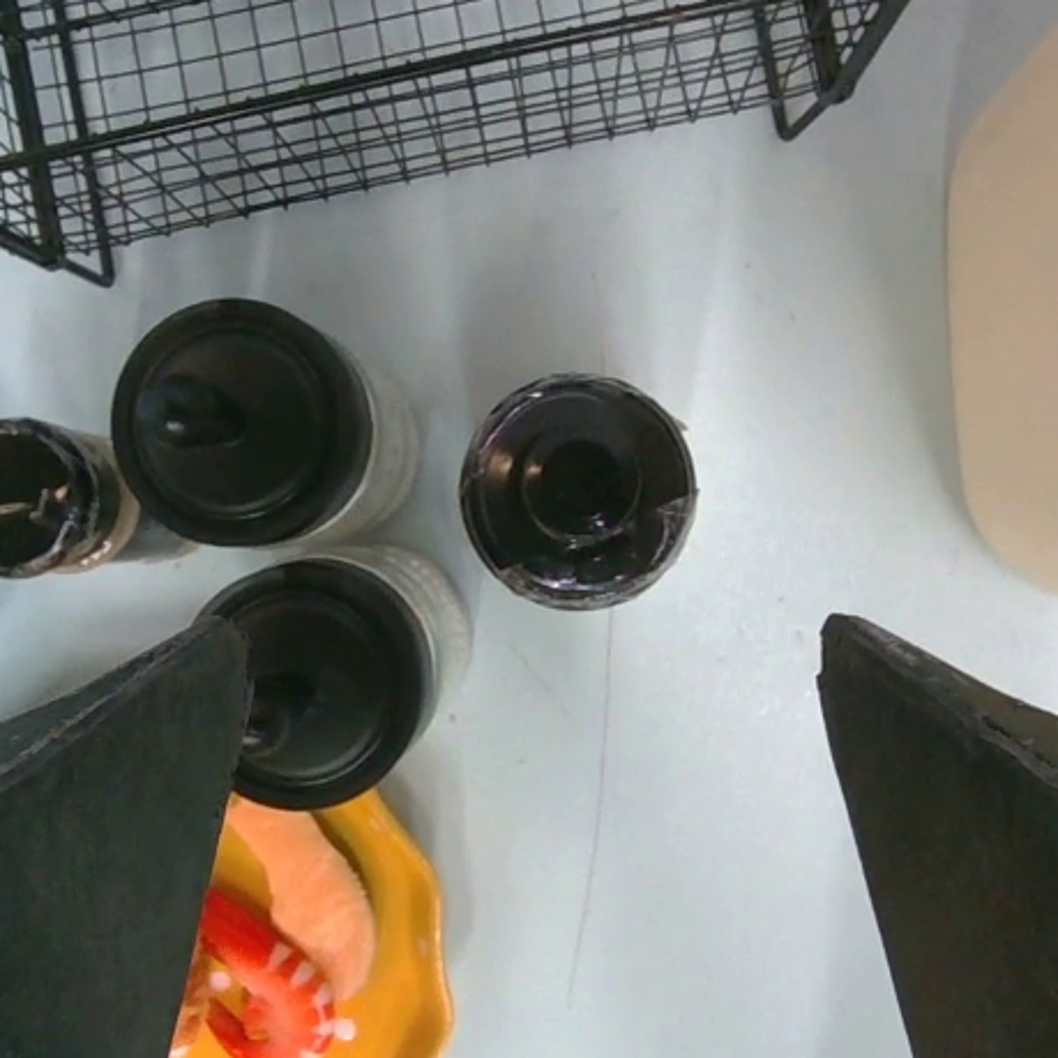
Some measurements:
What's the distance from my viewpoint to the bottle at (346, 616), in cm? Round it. Approximately 24 centimetres
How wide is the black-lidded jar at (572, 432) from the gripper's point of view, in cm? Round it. Approximately 6 centimetres
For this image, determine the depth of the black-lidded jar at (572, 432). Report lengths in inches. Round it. Approximately 9 inches
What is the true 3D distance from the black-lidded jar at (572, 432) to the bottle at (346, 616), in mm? Approximately 71 millimetres
